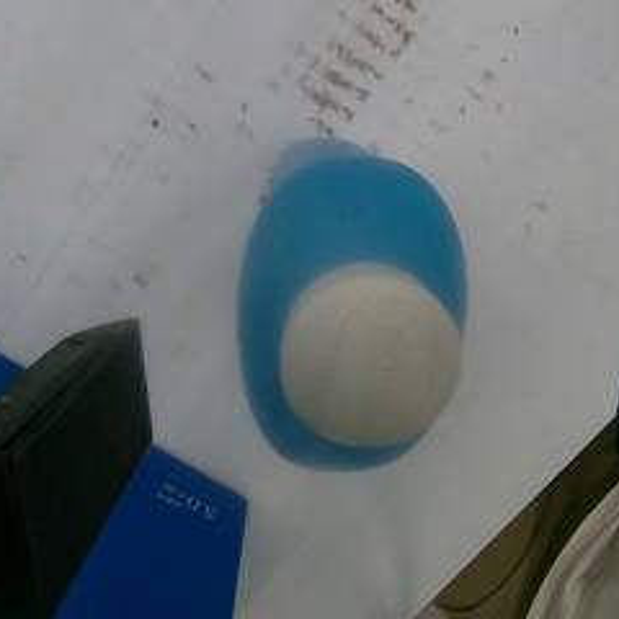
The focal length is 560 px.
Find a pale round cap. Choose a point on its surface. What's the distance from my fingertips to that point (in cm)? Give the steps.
Where the fingertips would meet: at (376, 343), depth ~ 11.2 cm
Pale round cap: at (372, 339), depth ~ 9.0 cm
Ahead = object depth - fingertip depth = 9.0 - 11.2 = -2.2 cm
Right of the fingertips ~ -0.3 cm
Down from the fingertips ~ -0.2 cm
Total distance = sqrt(ahead**2 + right**2 + down**2) = sqrt((-2.2)**2 + (-0.3)**2 + (-0.2)**2) = 2.2 cm
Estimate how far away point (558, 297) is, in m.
0.300
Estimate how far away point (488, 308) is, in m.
0.299
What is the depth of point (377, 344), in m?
0.090
